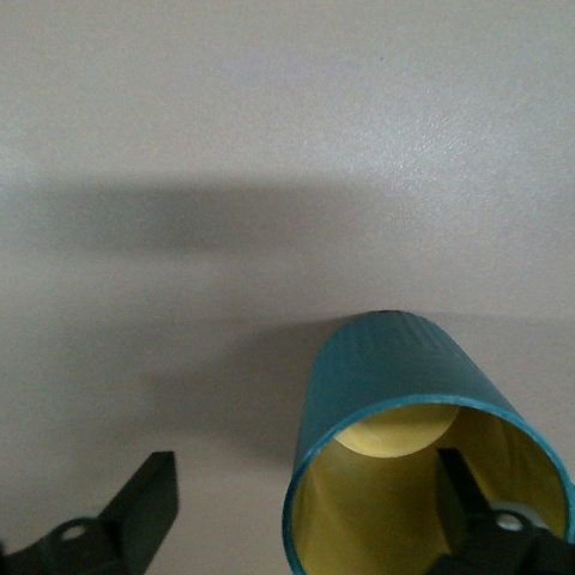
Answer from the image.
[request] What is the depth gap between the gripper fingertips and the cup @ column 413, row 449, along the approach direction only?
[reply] 6.0 centimeters more.
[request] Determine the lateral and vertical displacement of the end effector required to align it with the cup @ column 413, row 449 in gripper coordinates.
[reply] Go 4.8 centimeters to the right and 2.6 centimeters down.
